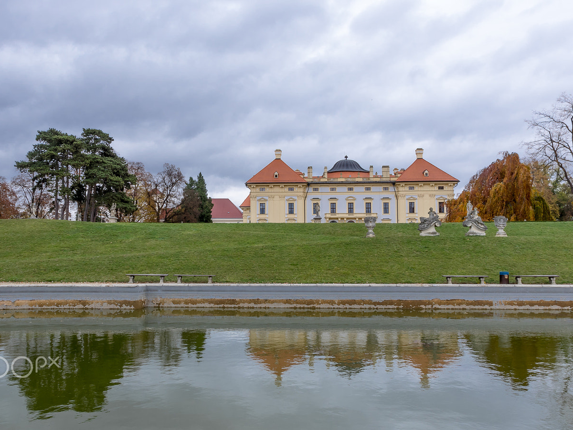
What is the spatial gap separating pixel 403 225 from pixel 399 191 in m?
27.1

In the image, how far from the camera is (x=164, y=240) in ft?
84.7

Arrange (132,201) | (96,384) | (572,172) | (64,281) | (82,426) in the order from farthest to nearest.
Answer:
1. (132,201)
2. (572,172)
3. (64,281)
4. (96,384)
5. (82,426)

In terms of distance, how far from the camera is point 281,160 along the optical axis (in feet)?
201

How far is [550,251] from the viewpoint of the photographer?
18371 millimetres

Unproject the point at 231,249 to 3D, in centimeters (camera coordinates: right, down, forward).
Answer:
(-271, 173, 2097)

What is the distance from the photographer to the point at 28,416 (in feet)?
17.5

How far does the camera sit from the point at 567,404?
16.9ft

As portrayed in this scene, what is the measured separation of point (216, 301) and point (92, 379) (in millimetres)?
6799

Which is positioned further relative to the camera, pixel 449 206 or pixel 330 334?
pixel 449 206

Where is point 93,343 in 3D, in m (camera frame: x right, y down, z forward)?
(-4.06, 2.73, 9.09)

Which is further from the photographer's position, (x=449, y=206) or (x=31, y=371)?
(x=449, y=206)

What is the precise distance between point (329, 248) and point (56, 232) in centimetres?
1778

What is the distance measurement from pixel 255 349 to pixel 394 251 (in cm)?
1263

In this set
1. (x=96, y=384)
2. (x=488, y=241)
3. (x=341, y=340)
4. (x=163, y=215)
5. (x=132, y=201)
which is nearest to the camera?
(x=96, y=384)

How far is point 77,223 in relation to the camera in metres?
30.2

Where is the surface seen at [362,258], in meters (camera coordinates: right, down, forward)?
(3.49, 1.98, 18.45)

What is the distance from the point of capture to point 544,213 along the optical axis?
33754 mm

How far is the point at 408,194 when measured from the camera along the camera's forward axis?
56.1 metres

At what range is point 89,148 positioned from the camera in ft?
148

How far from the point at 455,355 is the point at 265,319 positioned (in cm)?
559

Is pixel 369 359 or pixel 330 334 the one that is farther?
pixel 330 334

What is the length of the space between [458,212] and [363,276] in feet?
81.0
